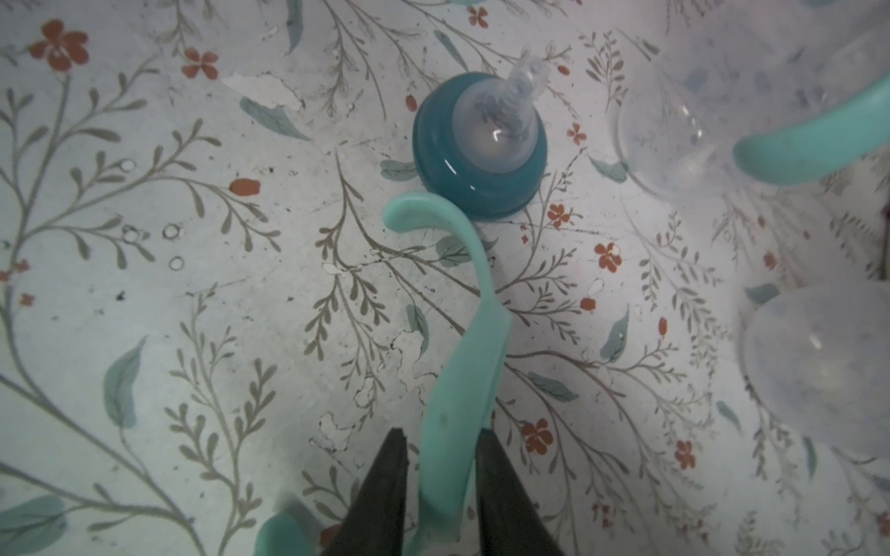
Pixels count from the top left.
Measured only along the gripper's pointing direction, how far away from the fingertips is the teal nipple collar located at (482, 148)? (Unit: cm) Just the number. 7.9
Give me the in-plane correction for aiming the gripper at the teal nipple collar located at (482, 148). (Unit: cm) Just the number. Count right and up as positive. (+1.6, +7.2)
